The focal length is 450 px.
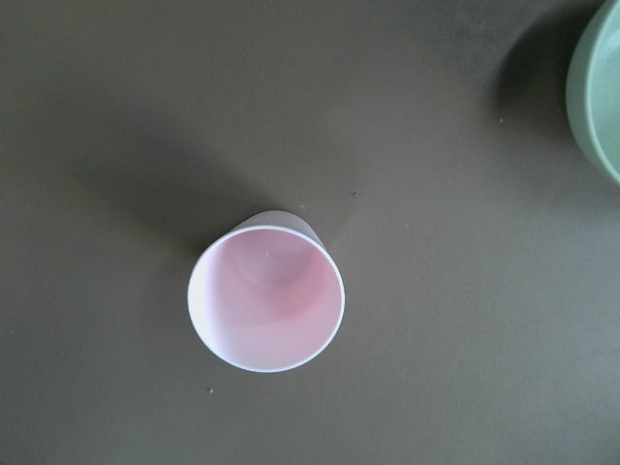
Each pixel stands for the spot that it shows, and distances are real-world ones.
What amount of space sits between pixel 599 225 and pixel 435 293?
11.7 cm

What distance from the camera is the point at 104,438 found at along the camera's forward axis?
1.087 ft

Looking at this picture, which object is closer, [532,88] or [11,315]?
[532,88]

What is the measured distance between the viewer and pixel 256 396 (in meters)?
0.325

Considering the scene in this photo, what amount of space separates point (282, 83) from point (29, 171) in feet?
0.555

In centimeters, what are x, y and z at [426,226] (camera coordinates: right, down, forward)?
(7.6, -0.3, 29.6)

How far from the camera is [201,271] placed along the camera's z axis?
22.7 cm

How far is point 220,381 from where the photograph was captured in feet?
1.055

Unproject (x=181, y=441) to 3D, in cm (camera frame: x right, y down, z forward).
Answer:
(-9.6, 15.7, 33.3)

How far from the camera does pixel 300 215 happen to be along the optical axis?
0.293m

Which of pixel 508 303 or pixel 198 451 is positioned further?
pixel 198 451

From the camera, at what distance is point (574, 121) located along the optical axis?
248 millimetres

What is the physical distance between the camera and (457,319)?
31.3 cm

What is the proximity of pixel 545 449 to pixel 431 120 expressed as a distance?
10.48 inches

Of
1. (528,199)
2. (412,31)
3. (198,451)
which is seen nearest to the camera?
(412,31)

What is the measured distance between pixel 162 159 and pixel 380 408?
23.2 centimetres

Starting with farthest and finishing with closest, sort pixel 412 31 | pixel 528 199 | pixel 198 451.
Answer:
1. pixel 198 451
2. pixel 528 199
3. pixel 412 31

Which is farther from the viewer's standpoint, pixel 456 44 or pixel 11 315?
pixel 11 315

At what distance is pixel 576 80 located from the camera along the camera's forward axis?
0.780 ft

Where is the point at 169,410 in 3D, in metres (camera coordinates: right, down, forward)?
(-0.104, 0.131, 0.327)

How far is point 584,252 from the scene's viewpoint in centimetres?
30.2

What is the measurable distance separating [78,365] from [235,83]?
8.82 inches

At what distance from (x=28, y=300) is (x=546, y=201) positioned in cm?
35.3
